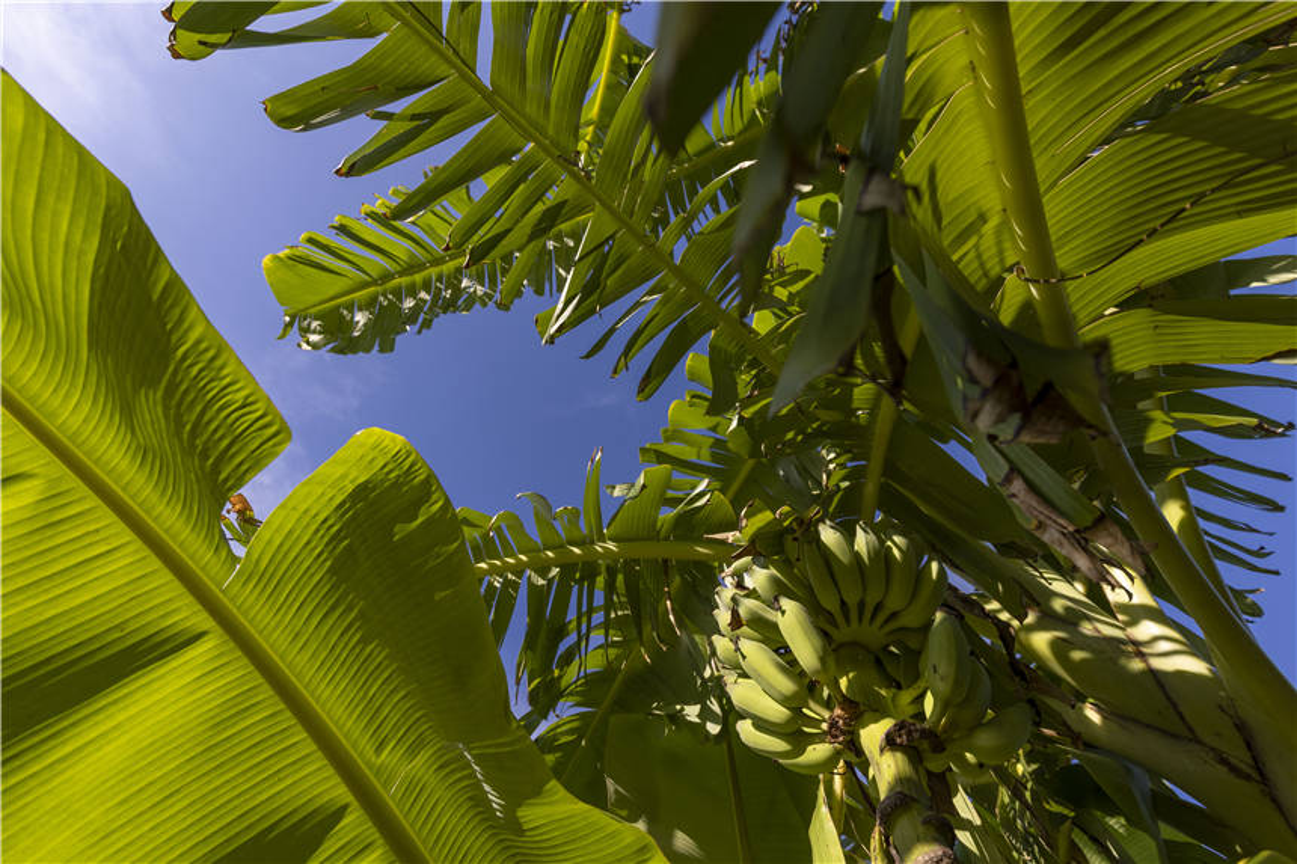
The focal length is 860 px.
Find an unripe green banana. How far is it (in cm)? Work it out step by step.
Pixel: (944, 665)
Edges: (934, 729), (949, 614)
Size in the image = √((949 - 934)² + (729 - 614)²) = 116 px
Actual size ≈ 12.7 cm
Depth = focal length × actual size / size in the image = 860 × 12.7 / 116 = 94.2 cm
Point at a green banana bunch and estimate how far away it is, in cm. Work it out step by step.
Pixel: (830, 641)
Edges: (739, 738), (920, 548)
Size in the image = √((920 - 739)² + (738 - 548)²) = 262 px
Actual size ≈ 32.4 cm
Depth = focal length × actual size / size in the image = 860 × 32.4 / 262 = 106.4 cm
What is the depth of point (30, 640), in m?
0.831
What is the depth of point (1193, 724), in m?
0.975
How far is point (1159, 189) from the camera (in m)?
0.938
